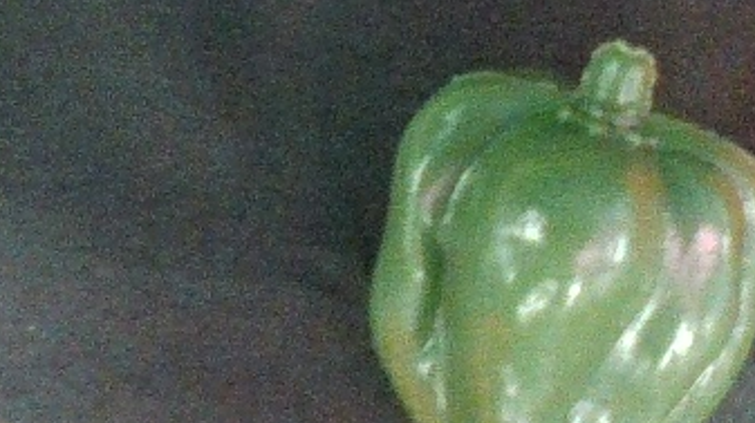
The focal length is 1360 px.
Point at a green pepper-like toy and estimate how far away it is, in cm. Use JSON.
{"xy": [572, 283], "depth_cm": 16.5}
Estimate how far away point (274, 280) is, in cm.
20.9
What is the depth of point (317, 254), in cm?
20.9
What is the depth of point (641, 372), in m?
0.172
